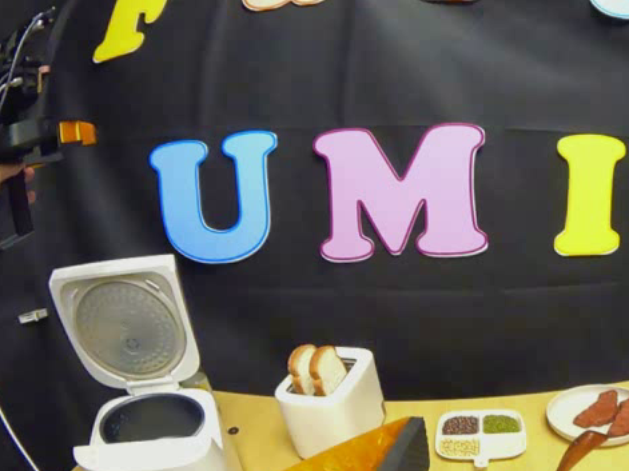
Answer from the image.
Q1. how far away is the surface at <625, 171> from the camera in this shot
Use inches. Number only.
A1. 29.5

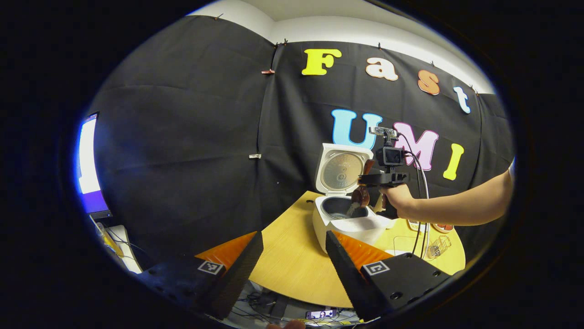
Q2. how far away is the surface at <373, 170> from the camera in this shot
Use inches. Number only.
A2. 33.2

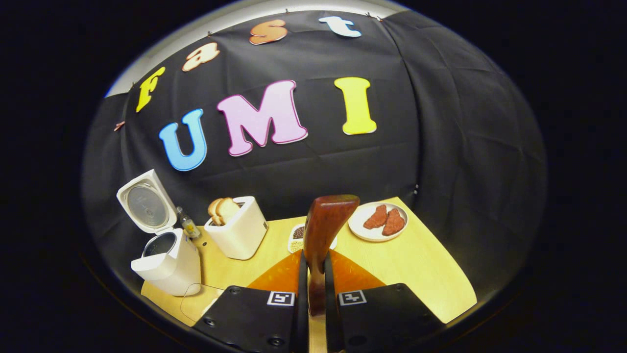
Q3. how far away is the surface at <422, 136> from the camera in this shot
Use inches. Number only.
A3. 25.0

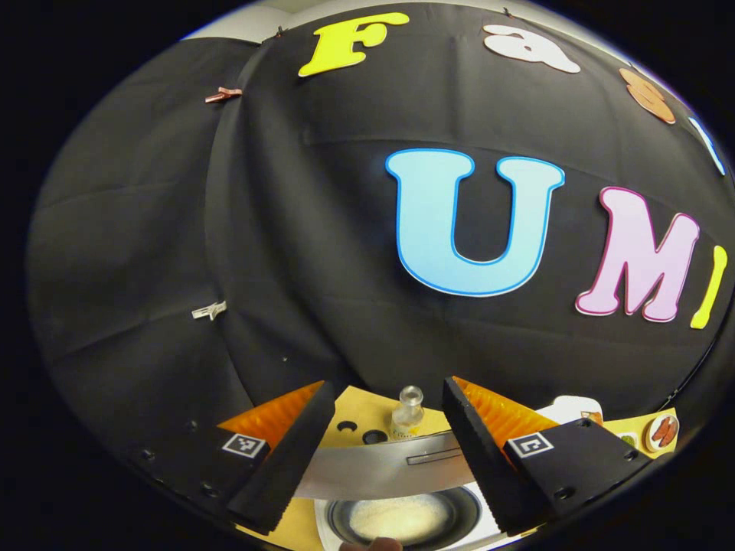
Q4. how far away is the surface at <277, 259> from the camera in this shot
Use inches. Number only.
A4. 22.1

